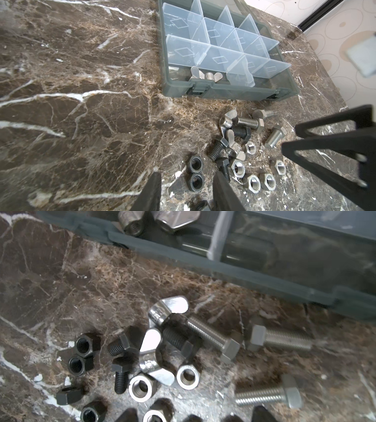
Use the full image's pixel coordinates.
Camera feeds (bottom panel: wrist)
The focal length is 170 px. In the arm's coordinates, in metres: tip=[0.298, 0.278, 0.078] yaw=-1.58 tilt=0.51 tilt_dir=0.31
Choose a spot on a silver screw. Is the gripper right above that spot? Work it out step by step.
Silver screw: at (267, 396)
Where the gripper would land: (208, 379)
Error right in the image ~ 0.050 m
Error up in the image ~ -0.006 m
Image right, in the arm's axes = (cos(yaw), sin(yaw)) = (cos(-1.58), sin(-1.58)) = (-0.009, -1.000)
Image up, in the arm's axes = (-sin(yaw), cos(yaw)) = (1.000, -0.009)
Move = error right * image right + error up * image up = 0.050 * (-0.009, -1.000) + (-0.006) * (1.000, -0.009) = (-0.006, -0.050) m
Goal = tip + move = (0.298, 0.278) + (-0.006, -0.050) = (0.292, 0.228) m
Distance to move = sqrt((-0.006)**2 + (-0.050)**2) = 0.050 m
Lined up (within 0.02 m)? 0.050 >= 0.02, so no
